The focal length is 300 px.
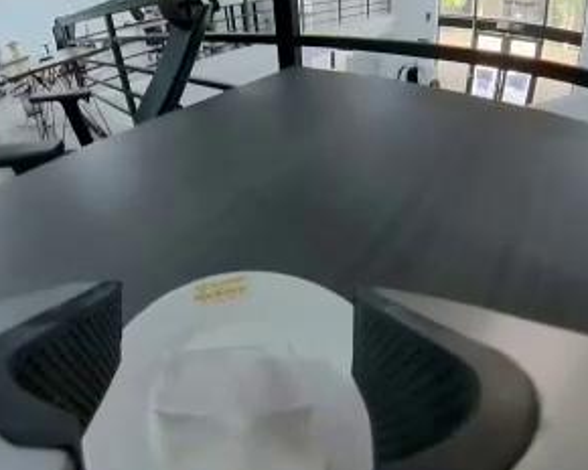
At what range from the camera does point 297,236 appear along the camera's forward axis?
0.818 ft

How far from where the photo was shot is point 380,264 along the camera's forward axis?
227 mm

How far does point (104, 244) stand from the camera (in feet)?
0.773

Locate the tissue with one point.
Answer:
[238,436]

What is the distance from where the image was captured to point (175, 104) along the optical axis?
2.113ft

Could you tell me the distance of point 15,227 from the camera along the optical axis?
9.44 inches

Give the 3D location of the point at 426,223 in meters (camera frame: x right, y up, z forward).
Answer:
(0.111, 0.006, 0.258)

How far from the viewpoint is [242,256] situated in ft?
0.768

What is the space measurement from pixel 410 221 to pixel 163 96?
2.140 ft

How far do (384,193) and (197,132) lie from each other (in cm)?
25.7

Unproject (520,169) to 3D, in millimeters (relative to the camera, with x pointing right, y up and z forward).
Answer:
(254, 58, 309)

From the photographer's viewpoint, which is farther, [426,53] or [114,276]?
[426,53]

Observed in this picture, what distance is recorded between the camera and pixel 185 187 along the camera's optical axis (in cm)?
29.4

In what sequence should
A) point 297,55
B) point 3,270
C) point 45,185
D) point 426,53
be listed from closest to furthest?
point 3,270
point 45,185
point 426,53
point 297,55

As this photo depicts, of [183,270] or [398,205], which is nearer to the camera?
[183,270]

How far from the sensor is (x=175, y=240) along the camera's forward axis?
24.4 centimetres

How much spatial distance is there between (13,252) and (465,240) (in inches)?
15.34

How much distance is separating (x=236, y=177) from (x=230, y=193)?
0.093 ft
